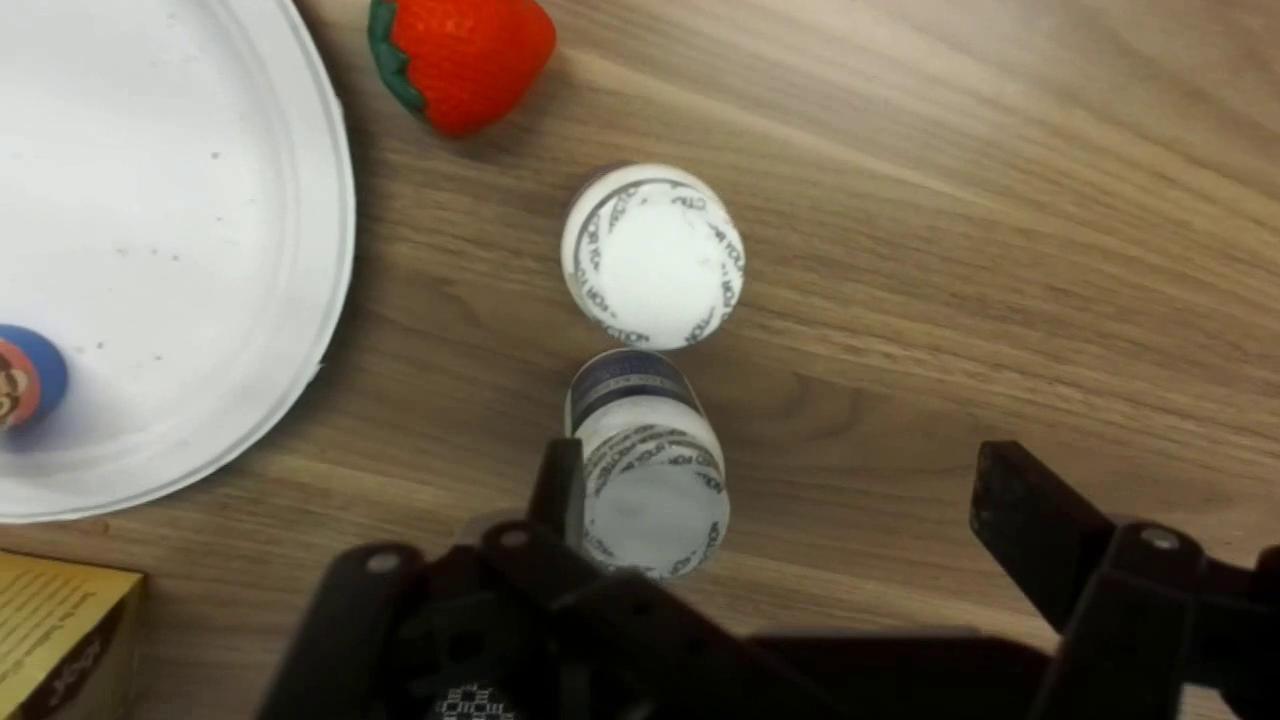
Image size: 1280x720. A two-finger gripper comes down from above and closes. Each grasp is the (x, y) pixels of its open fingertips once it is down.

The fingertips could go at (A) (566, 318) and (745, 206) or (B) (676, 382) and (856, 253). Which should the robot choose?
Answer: A

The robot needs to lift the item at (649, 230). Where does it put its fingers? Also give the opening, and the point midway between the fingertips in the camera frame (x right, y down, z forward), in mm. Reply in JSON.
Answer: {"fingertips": [[552, 312], [738, 177]], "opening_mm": 62, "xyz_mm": [0, -32, 198]}

